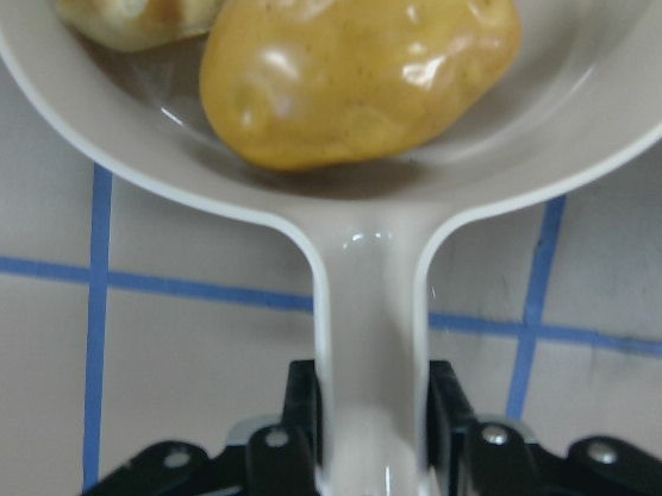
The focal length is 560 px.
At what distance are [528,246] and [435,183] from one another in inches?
5.16

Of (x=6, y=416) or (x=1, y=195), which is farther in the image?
(x=6, y=416)

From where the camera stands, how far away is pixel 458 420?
119 mm

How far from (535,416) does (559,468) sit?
0.230 m

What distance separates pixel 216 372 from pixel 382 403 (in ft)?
0.631

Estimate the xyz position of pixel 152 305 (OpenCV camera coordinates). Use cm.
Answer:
(-9.8, 3.2, 30.7)

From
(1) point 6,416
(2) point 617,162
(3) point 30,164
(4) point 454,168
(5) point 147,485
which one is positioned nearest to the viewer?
(5) point 147,485

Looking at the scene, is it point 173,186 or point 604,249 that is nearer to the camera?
point 173,186

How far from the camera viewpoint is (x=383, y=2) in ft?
0.535

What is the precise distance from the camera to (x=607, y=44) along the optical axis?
19.6cm

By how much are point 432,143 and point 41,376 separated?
0.257 meters

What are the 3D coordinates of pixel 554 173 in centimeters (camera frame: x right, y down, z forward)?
(6.4, -2.1, 15.9)

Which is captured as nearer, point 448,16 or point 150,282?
point 448,16

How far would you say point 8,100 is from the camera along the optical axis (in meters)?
0.288

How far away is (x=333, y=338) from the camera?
0.145 meters

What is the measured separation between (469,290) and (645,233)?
98 mm

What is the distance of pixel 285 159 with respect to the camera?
181 mm

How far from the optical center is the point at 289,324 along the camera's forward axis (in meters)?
0.308

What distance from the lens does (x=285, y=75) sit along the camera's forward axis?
0.170 metres

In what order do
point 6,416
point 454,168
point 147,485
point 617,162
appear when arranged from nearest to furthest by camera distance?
point 147,485
point 617,162
point 454,168
point 6,416

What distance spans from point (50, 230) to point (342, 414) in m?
0.227

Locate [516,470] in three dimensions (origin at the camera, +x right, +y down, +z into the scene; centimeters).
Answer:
(3.2, 3.8, 9.5)

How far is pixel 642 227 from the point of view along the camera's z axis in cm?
29.6
